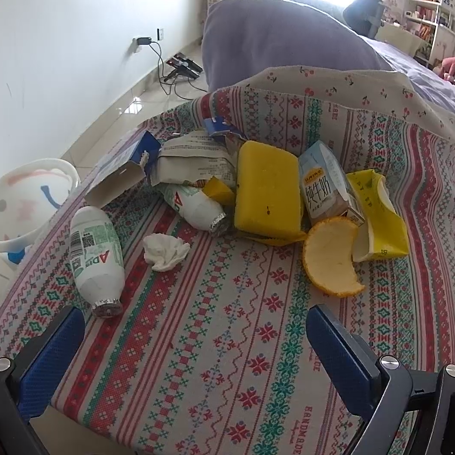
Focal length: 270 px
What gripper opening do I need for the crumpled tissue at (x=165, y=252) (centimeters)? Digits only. 4.5
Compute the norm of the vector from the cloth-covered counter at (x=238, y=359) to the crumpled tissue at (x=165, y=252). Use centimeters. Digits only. 12.2
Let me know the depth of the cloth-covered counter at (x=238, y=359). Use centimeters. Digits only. 20.7
